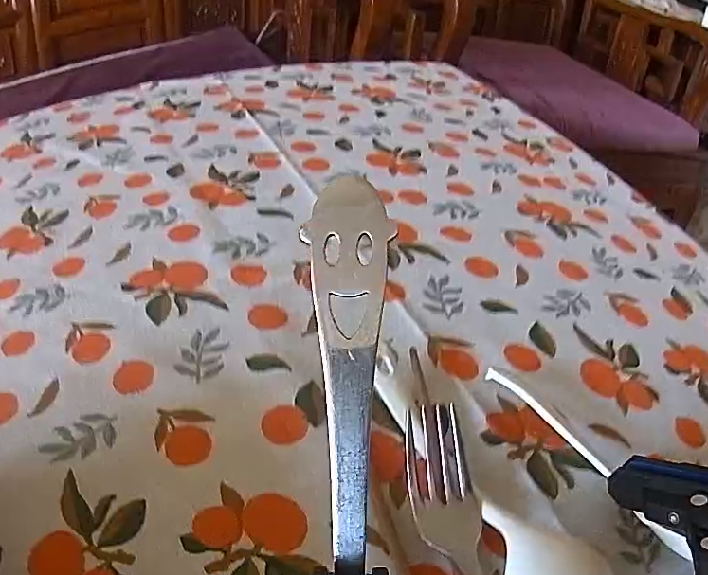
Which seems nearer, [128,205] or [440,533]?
[440,533]

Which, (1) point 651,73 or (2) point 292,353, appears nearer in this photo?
(2) point 292,353

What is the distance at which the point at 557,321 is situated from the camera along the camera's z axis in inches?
12.95

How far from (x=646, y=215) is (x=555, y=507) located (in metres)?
0.332

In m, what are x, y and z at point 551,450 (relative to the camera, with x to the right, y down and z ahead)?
(0.093, 0.073, 0.253)

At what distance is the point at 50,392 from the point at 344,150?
0.305 metres

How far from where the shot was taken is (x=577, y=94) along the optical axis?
1017 mm

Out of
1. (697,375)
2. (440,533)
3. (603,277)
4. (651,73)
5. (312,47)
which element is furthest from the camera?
(651,73)

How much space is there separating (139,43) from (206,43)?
0.500 feet

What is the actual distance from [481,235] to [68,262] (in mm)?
266

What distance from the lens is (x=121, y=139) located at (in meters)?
0.473

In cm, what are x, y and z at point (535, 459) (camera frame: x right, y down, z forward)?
(8.3, 7.6, 24.7)

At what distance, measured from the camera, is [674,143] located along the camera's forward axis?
1.017 meters

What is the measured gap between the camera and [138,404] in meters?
0.250

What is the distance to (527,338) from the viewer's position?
31.3 centimetres

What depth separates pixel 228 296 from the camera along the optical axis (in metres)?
0.314

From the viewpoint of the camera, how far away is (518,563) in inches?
7.35
